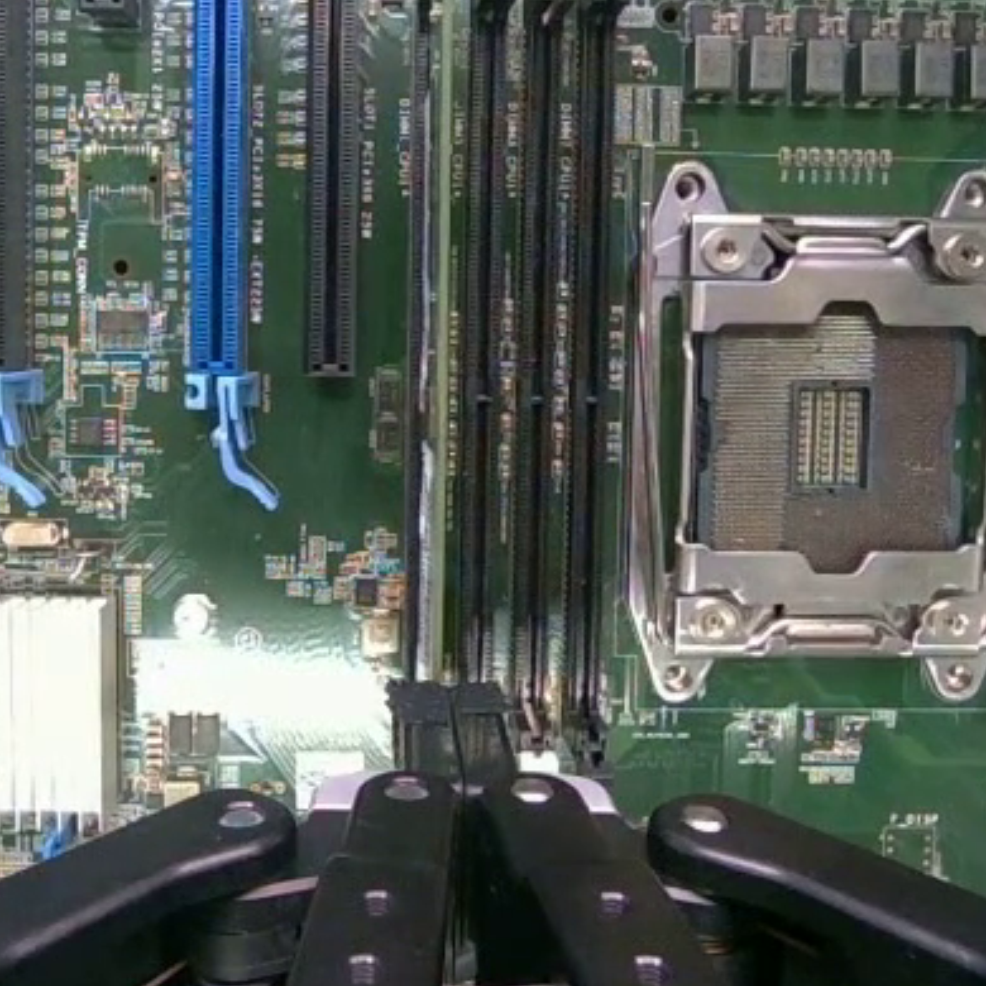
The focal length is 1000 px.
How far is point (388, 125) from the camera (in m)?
0.188
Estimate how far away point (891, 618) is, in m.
0.190
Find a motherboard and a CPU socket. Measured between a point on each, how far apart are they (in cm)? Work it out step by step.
Motherboard: at (243, 264), depth ≈ 18.7 cm
CPU socket: at (840, 494), depth ≈ 19.1 cm
Difference in the image plane ≈ 12.2 cm
Depth difference = 19.1 − 18.7 = 0.4 cm
Straight-line distance = √(difference in the image plane² + depth difference²) = √(12.2² + 0.4²) = 12.2 cm
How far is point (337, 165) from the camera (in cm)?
18.6
